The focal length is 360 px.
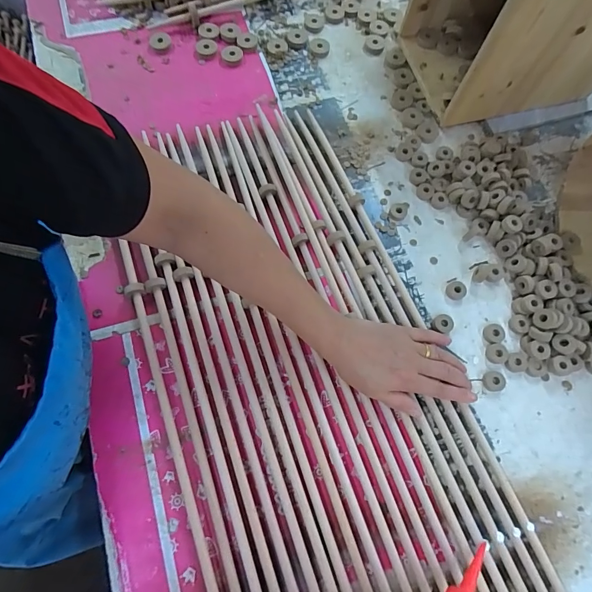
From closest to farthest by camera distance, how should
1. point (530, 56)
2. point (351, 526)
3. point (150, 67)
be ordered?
point (351, 526), point (530, 56), point (150, 67)

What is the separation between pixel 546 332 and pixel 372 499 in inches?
11.82

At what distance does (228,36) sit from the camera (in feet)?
2.03

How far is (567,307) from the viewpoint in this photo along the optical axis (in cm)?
48.0

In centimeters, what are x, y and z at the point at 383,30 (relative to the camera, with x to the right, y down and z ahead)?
(15.5, -47.0, 64.7)

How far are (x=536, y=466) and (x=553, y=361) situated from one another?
12.9 cm

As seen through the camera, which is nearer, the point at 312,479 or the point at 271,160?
the point at 312,479

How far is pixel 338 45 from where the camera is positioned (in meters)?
0.64

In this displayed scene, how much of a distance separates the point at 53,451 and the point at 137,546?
0.17 meters

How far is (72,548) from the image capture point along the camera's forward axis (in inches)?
16.71

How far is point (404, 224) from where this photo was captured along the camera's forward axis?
1.740 feet

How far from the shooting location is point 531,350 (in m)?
0.47

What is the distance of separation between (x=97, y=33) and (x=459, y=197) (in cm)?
65.1

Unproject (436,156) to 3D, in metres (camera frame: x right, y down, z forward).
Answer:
(0.219, -0.217, 0.566)

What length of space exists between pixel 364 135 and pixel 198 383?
448 mm

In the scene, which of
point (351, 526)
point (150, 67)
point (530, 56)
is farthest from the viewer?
point (150, 67)

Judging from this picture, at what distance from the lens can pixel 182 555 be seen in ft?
1.25

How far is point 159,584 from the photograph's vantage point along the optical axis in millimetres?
372

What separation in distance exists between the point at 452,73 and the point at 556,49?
0.483 ft

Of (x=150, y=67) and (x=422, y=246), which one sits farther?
(x=150, y=67)

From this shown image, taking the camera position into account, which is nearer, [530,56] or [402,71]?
[530,56]

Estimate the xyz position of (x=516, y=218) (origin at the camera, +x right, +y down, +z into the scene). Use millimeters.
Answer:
(308, -108, 508)

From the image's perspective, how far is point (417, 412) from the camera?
0.42 metres
